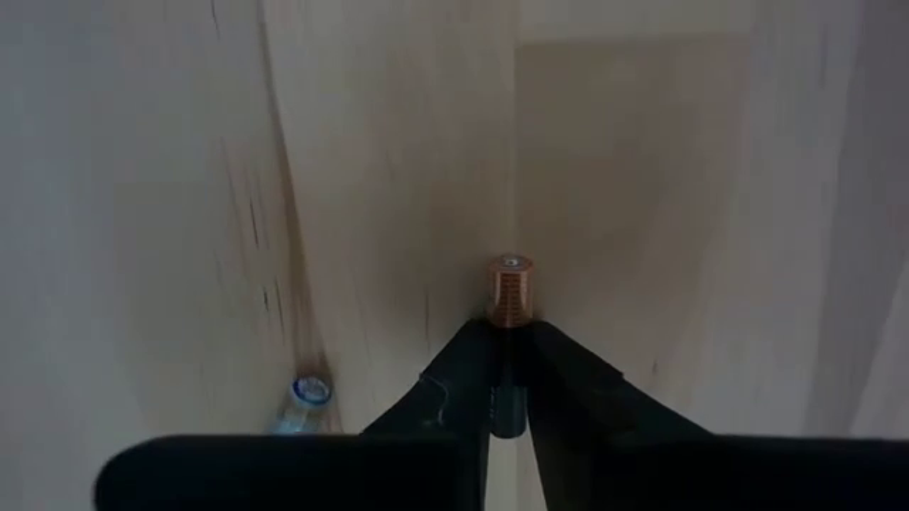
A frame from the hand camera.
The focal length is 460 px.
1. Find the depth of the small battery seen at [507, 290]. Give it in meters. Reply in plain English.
The camera sees the small battery seen at [507, 290] at a depth of 0.097 meters.
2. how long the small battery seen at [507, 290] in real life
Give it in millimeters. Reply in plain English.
The span of the small battery seen at [507, 290] along its longest direction is 16 millimeters.
